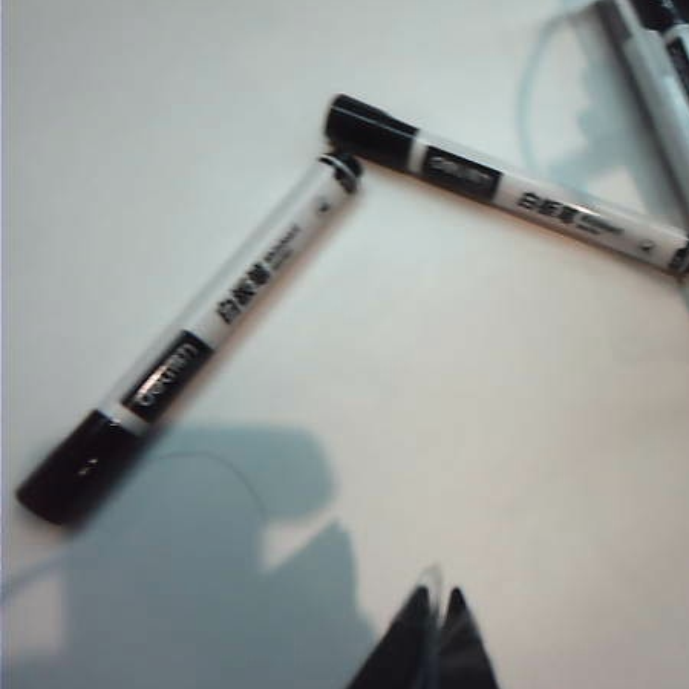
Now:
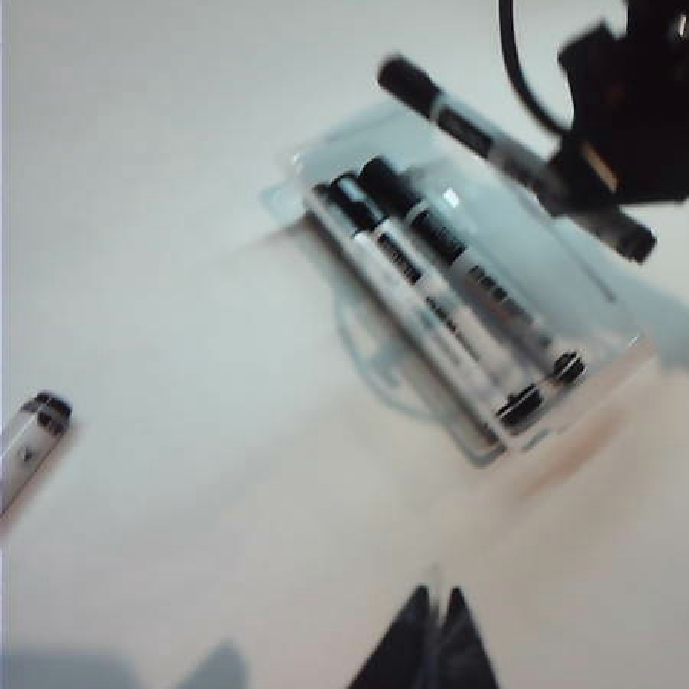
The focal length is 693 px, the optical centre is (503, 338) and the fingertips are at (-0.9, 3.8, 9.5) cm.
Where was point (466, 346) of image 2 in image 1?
out of view
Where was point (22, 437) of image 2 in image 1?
[320, 187]
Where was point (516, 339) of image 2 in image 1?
out of view
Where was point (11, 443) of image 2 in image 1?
[309, 191]
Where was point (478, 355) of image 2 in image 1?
out of view
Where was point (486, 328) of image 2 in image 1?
out of view
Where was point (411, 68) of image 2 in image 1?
out of view
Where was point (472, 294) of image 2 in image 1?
out of view
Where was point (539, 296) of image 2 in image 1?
out of view
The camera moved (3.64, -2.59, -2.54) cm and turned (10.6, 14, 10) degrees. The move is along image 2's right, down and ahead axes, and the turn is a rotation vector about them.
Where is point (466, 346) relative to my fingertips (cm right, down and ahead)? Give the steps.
In image 1: out of view, so can't triangulate
Estimated depth ~ 31.3 cm
Right of the camera = (x - centre x) * depth / focal length = (466 - 503) * 31.3 / 693 = -1.7 cm
Down from the camera = (y - centre y) * depth / focal length = (346 - 338) * 31.3 / 693 = 0.4 cm
Offset = (right, down, depth) - fingertips = (-1.7, 0.4, 31.3) - (-0.9, 3.8, 9.5) = (-0.8, -3.4, 21.8) cm
Between the fingers? no
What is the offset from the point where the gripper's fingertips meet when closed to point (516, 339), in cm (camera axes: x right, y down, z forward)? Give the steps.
In image 1: out of view, so can't triangulate
Estimated depth ~ 32.5 cm
Right of the camera = (x - centre x) * depth / focal length = (516 - 503) * 32.5 / 693 = 0.6 cm
Down from the camera = (y - centre y) * depth / focal length = (339 - 338) * 32.5 / 693 = 0.0 cm
Offset = (right, down, depth) - fingertips = (0.6, 0.0, 32.5) - (-0.9, 3.8, 9.5) = (1.5, -3.8, 23.0) cm
Between the fingers? no
